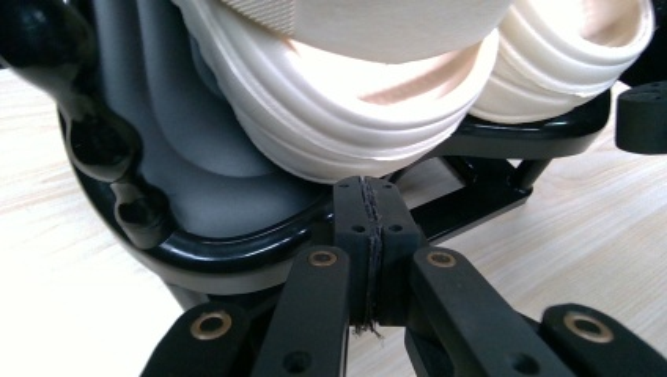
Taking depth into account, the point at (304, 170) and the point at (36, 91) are 34.6 cm apart.
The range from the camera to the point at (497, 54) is 13.2 cm.
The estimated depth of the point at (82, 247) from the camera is 22.7 cm.
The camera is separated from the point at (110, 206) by 11.5 cm.
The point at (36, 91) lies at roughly 32.3 cm from the camera.
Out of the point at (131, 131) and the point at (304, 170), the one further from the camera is the point at (304, 170).
